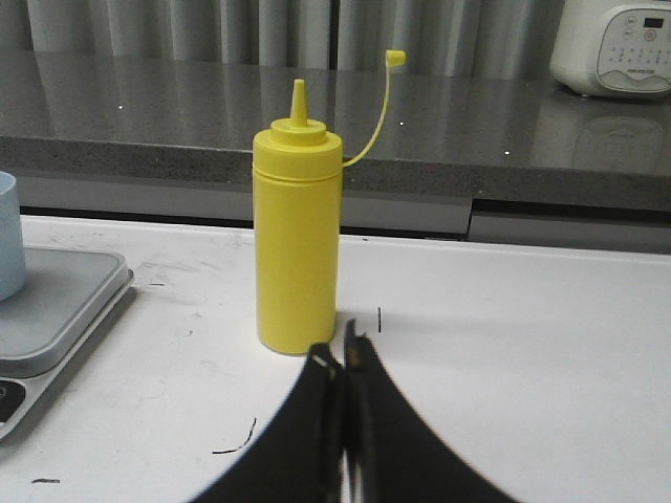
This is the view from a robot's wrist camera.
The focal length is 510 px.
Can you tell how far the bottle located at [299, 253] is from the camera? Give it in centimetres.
34.5 cm
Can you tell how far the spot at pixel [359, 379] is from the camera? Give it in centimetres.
9.3 cm
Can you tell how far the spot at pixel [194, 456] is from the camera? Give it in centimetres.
31.6 cm
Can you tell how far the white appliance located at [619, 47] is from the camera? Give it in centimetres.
79.9 cm
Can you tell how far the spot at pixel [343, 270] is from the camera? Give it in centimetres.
52.5 cm
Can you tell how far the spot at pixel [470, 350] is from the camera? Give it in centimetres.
41.9 cm
